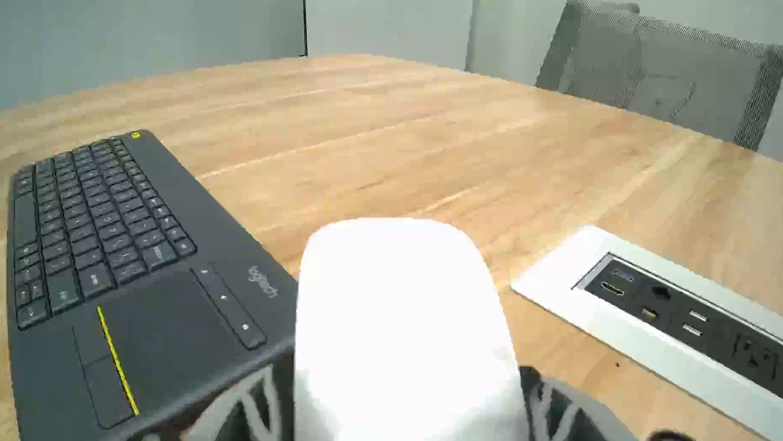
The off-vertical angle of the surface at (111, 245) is 85 degrees.
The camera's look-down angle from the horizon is 30 degrees.
